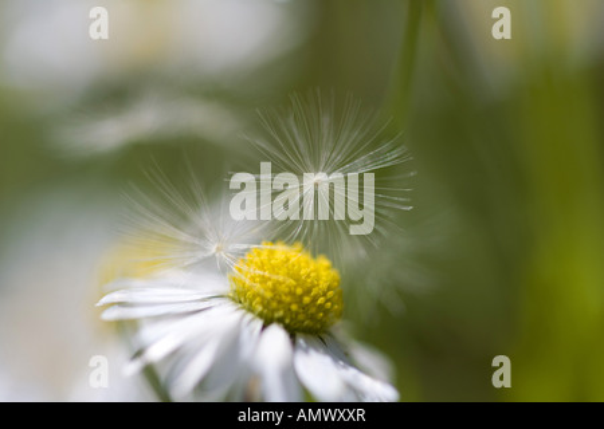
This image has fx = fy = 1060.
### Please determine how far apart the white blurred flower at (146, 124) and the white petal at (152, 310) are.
36 mm.

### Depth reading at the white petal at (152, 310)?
74 mm.

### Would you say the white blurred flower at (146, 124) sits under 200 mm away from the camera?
Yes.

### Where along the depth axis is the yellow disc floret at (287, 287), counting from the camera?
78 mm.

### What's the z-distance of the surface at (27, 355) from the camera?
103 mm.

